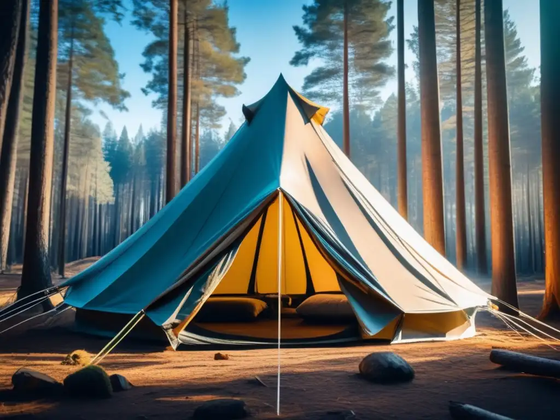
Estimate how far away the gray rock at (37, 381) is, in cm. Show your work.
Opposite edges: (11, 378), (62, 388)
Actual size: about 33.4 cm
Apparent size = sqrt((62 - 11)^2 + (388 - 378)^2) = 52 px
Focal length: about 440 px
Depth = focal length * actual size / apparent size = 440 * 33.4 / 52 = 282.6 cm
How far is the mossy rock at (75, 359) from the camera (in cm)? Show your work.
Opposite edges: (61, 363), (92, 356)
Actual size: about 27.5 cm
Apparent size = sqrt((92 - 61)^2 + (363 - 356)^2) = 32 px
Depth = focal length * actual size / apparent size = 440 * 27.5 / 32 = 378.1 cm
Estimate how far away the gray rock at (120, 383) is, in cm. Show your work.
Opposite edges: (111, 386), (133, 386)
Actual size: about 14.9 cm
Apparent size = 133 - 111 = 22 px
Depth = focal length * actual size / apparent size = 440 * 14.9 / 22 = 298.0 cm
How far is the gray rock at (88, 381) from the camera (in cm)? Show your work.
Opposite edges: (63, 381), (110, 381)
Actual size: about 30.5 cm
Apparent size = 110 - 63 = 47 px
Depth = focal length * actual size / apparent size = 440 * 30.5 / 47 = 285.5 cm
